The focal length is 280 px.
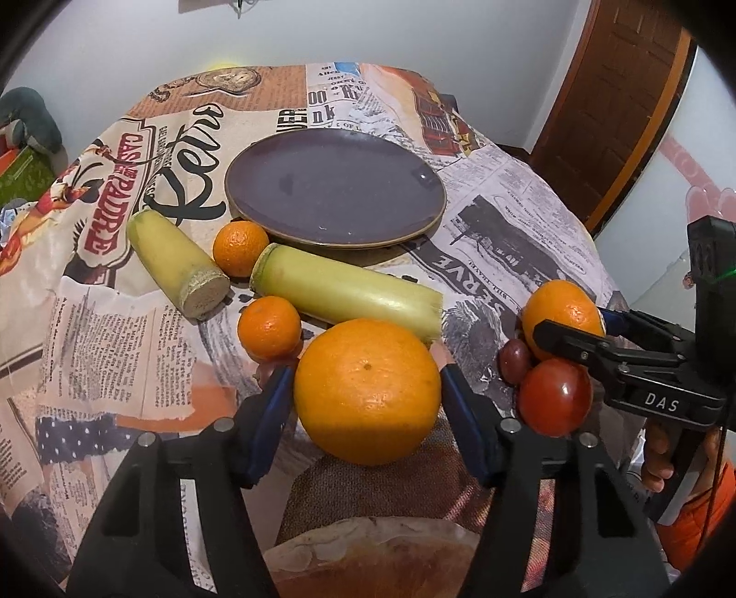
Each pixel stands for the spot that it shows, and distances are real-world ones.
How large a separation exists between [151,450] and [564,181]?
2.279m

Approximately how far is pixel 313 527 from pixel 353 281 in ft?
0.407

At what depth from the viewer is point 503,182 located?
30.7 cm

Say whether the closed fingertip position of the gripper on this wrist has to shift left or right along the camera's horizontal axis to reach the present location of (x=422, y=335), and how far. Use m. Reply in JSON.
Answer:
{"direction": "right", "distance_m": 0.027}

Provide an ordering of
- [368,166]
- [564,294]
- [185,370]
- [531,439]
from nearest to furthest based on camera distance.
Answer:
1. [531,439]
2. [185,370]
3. [564,294]
4. [368,166]

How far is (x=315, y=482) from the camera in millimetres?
105

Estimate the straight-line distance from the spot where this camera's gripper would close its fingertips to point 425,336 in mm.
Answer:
33

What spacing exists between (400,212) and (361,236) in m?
0.053

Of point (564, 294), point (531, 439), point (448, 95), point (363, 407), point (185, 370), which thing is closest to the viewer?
point (531, 439)

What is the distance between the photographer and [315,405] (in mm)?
98

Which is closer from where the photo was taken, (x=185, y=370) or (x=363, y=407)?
(x=363, y=407)

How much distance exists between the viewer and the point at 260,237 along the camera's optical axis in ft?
0.535

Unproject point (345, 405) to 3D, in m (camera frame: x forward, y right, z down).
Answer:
(0.095, -0.008, 0.039)

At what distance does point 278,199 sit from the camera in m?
0.214

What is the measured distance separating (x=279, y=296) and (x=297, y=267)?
19 millimetres

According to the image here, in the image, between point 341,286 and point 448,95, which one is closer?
point 341,286

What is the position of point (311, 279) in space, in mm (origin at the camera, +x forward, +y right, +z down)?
(148, -30, -9)

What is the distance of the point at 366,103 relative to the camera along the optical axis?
37.1 centimetres

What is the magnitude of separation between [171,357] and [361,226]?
16.0 cm

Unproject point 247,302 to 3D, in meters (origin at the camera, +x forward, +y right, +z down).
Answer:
(0.164, -0.075, 0.004)

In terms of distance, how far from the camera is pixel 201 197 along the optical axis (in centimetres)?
20.9

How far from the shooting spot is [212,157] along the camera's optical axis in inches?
10.12

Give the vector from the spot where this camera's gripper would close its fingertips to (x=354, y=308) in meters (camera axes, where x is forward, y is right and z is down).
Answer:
(0.013, -0.007, -0.029)

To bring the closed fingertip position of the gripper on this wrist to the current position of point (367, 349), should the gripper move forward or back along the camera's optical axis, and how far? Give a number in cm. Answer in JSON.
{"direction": "back", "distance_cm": 2.5}

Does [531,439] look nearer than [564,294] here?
Yes

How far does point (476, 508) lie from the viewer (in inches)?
3.95

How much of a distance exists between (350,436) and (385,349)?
1.40 inches
